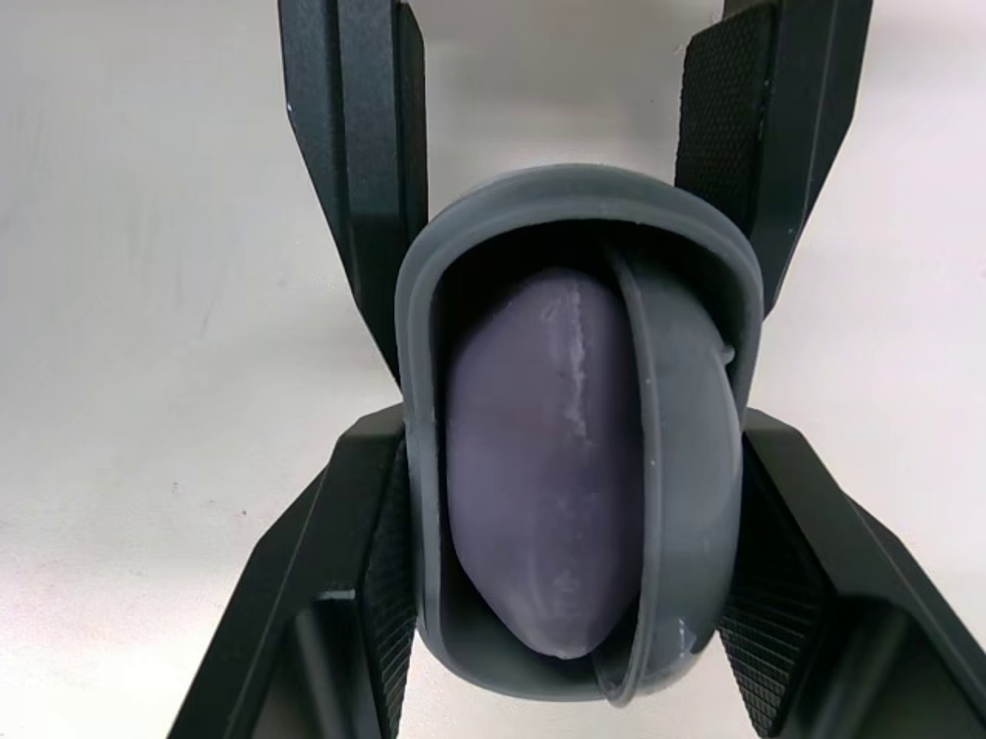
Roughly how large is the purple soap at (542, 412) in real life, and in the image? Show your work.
True size ≈ 4.0 cm
Edge pixels: (539, 273), (549, 655)
Apparent size = sqrt((549 - 539)^2 + (655 - 273)^2) = 382 px
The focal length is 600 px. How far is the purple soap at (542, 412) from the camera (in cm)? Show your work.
Depth = focal length * true size / apparent size = 600 * 4.0 / 382 = 6.3 cm
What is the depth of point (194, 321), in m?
0.149
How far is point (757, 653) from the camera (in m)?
0.065
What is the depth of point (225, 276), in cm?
14.9
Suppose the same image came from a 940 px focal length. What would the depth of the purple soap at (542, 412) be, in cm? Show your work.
Depth = focal length * true size / apparent size = 940 * 4.0 / 382 = 9.8 cm
